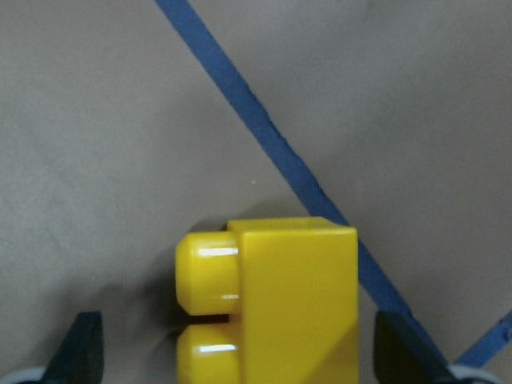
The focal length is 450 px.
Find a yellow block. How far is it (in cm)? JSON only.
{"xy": [282, 276], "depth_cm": 14.0}
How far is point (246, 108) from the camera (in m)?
0.170
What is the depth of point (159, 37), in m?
0.166
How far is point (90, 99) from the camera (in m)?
0.162
